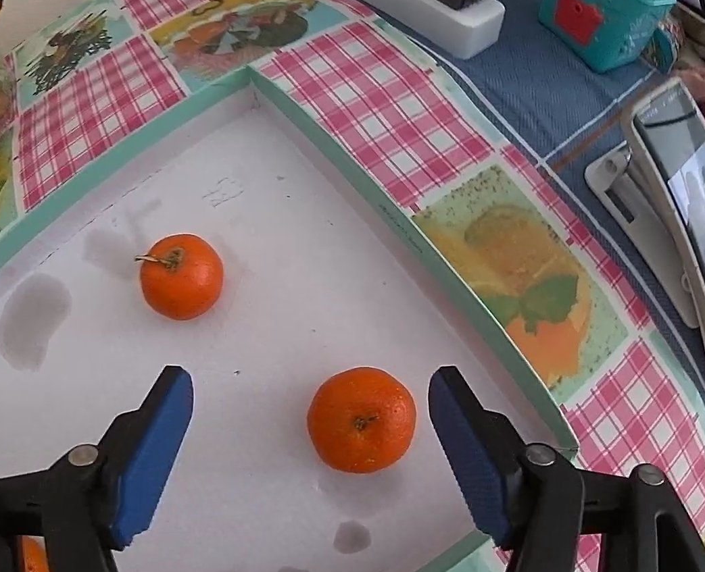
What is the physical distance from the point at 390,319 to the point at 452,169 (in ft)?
0.281

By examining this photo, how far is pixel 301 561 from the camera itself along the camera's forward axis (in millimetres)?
144

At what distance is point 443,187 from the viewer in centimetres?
19.9

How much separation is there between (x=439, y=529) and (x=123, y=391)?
0.150m

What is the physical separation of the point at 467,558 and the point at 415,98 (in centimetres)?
22.0

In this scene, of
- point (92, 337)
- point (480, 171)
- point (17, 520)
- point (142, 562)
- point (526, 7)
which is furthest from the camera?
point (526, 7)

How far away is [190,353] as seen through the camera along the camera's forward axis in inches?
6.67

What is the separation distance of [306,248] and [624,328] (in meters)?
0.163

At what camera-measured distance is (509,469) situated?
0.238ft

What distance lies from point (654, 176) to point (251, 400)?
0.205 meters

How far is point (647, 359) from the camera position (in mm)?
170

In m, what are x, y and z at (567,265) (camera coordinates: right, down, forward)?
(0.107, -0.009, 0.187)

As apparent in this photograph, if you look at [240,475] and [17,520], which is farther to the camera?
[240,475]

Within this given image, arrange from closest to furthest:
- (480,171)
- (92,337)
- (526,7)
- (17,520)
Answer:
(17,520)
(92,337)
(480,171)
(526,7)

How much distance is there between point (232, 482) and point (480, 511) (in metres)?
0.114

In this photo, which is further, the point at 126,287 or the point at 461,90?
the point at 461,90

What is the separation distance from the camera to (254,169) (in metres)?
0.196

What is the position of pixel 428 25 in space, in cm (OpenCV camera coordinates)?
(5.3, -16.6, 22.7)

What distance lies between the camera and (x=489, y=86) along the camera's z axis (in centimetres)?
21.7

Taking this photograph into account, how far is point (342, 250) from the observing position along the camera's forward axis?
18.4 cm

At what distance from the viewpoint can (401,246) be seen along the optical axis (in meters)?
0.173

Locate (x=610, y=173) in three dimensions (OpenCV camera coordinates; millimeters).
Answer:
(147, -60, 195)
